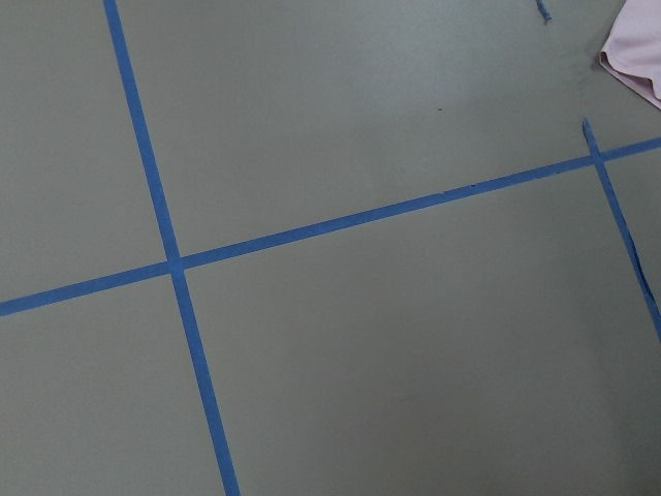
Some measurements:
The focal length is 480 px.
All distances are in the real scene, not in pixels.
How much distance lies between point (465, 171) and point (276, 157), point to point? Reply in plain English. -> 6.7 in or so.
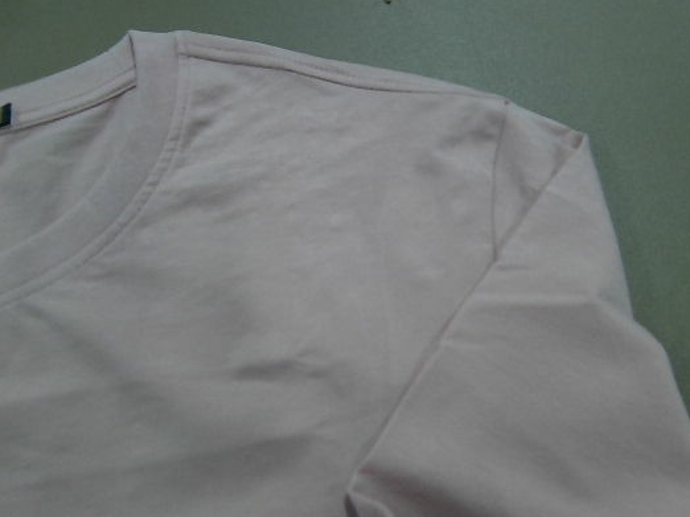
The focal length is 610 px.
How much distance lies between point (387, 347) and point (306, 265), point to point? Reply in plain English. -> 1.5 in or so.
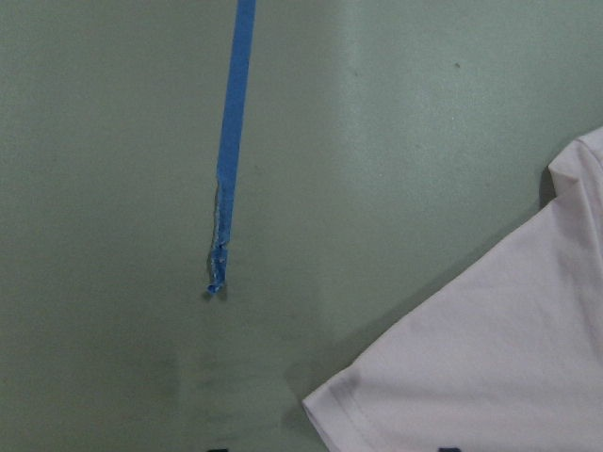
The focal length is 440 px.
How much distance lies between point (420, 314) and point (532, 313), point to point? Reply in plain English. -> 2.3 in or so.
